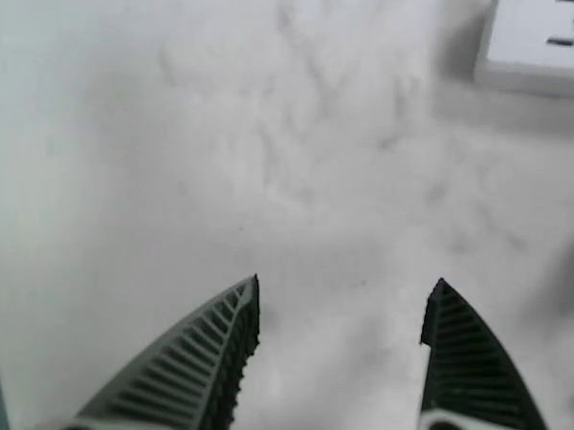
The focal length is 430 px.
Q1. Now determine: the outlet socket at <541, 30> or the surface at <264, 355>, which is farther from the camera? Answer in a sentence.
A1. Between the outlet socket at <541, 30> and the surface at <264, 355>, the object deeper in the scene is the surface at <264, 355>.

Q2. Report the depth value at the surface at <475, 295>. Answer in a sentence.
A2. Along the camera's viewing axis, the surface at <475, 295> is 142 mm out.

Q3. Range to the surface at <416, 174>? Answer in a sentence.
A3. The estimated depth of the surface at <416, 174> from the camera is 148 mm.

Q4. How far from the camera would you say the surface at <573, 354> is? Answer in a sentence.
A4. The image puts the surface at <573, 354> at a depth of 134 mm.

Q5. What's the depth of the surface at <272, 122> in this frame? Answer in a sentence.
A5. The range from the camera to the surface at <272, 122> is 162 mm.

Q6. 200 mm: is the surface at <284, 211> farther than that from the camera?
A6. no

